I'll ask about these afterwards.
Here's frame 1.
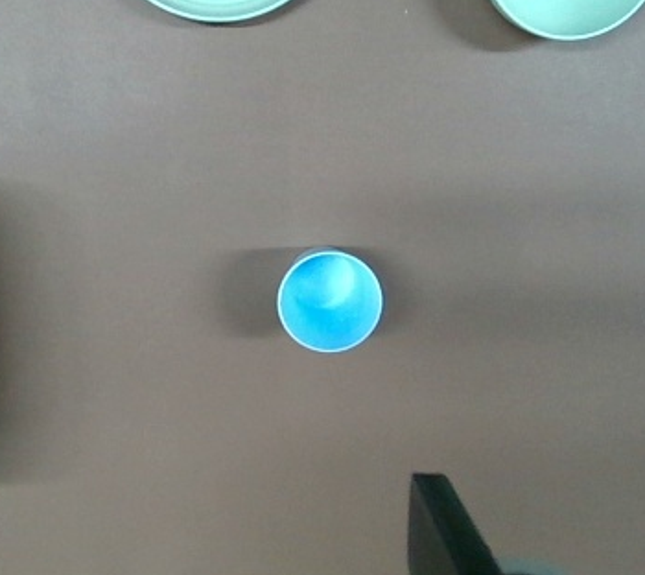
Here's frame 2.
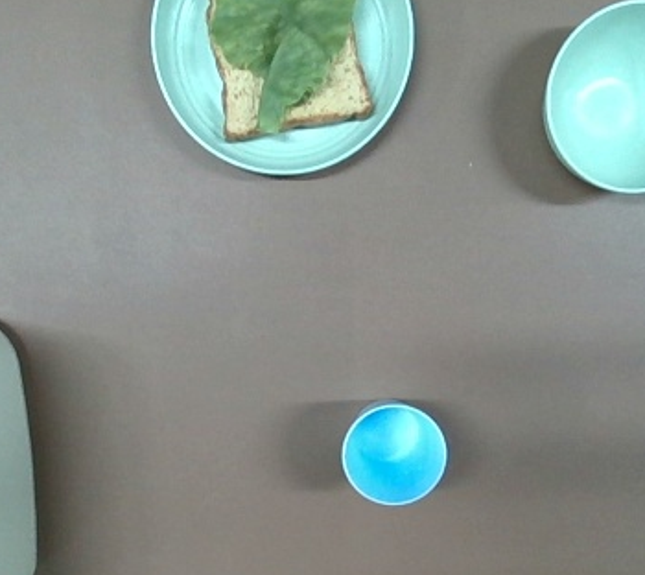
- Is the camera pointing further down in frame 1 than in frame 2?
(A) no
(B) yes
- B
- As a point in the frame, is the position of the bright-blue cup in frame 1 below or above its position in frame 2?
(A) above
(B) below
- A
